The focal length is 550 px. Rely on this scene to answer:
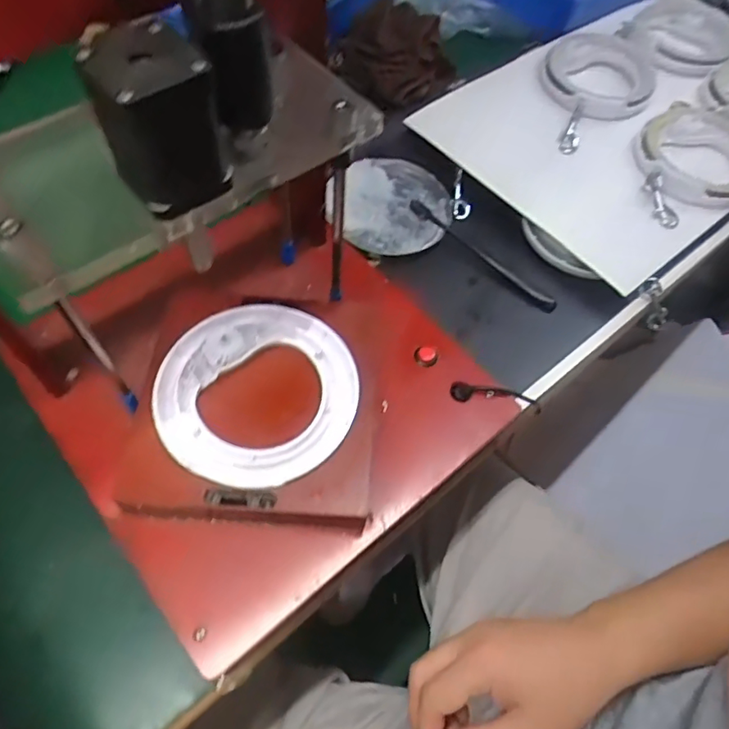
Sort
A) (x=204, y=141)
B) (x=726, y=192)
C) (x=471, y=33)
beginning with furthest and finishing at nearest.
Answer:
1. (x=471, y=33)
2. (x=726, y=192)
3. (x=204, y=141)

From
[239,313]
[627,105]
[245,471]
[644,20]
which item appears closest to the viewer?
[245,471]

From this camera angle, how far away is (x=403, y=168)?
0.594 metres

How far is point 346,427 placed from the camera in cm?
36.2

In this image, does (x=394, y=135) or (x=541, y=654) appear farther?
(x=394, y=135)

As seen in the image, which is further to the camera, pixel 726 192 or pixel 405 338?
pixel 726 192

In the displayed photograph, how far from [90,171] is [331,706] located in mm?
568

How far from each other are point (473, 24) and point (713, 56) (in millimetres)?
310

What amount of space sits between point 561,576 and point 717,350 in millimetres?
598

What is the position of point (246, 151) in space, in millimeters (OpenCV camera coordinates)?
(-58, -105, 272)

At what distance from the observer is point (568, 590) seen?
0.579 metres

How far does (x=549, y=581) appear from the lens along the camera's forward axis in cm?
58.5

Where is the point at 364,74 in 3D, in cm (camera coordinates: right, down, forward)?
(0.0, -33.6, 63.3)

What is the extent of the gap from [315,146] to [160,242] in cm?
9.6

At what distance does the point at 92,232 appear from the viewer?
248 millimetres

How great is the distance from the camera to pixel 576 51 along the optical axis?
66.9 centimetres

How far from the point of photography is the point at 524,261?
540 millimetres

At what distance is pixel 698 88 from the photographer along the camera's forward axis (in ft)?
2.181

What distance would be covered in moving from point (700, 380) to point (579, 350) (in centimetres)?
60.3

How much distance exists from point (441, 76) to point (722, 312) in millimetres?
645

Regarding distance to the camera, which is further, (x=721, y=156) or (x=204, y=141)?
(x=721, y=156)

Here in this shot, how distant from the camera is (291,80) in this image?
305mm

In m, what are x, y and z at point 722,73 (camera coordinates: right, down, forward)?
(0.434, -0.354, 0.665)
